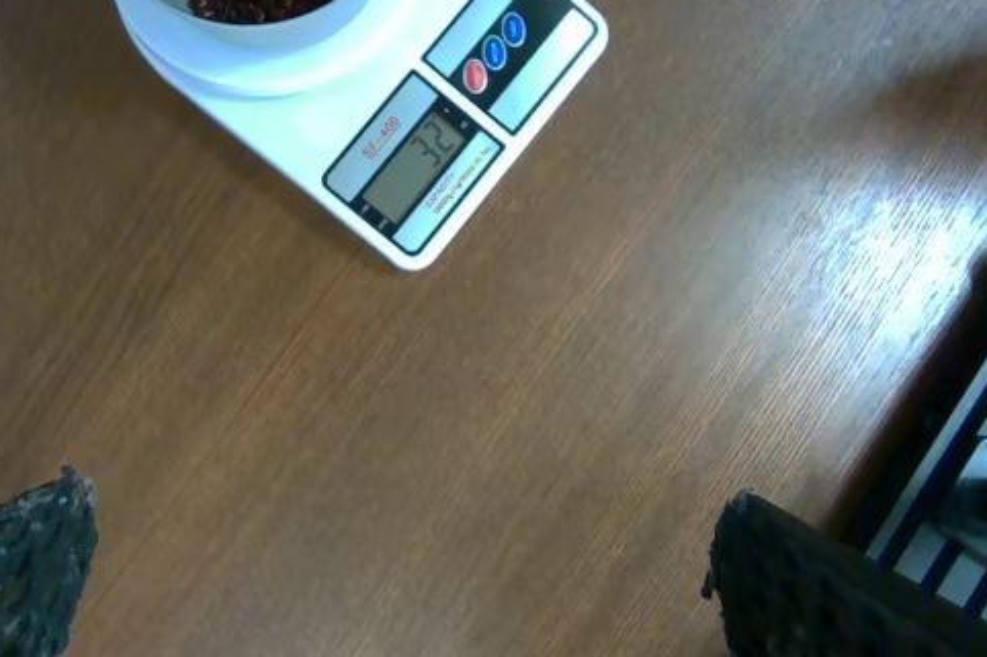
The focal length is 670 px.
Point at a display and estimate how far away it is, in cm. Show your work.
Location: (428, 152)
Opposite edges: (379, 210), (450, 125)
Apparent span = √((450 − 379)² + (210 − 125)²) = 111 px
Real span ≈ 5.1 cm
Distance = focal length × real span ÷ apparent span = 670 × 5.1 ÷ 111 = 30.8 cm
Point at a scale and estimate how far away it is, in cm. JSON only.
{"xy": [394, 113], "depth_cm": 30.2}
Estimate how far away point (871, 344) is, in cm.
31.3
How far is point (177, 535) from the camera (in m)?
0.304
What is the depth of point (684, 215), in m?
0.319
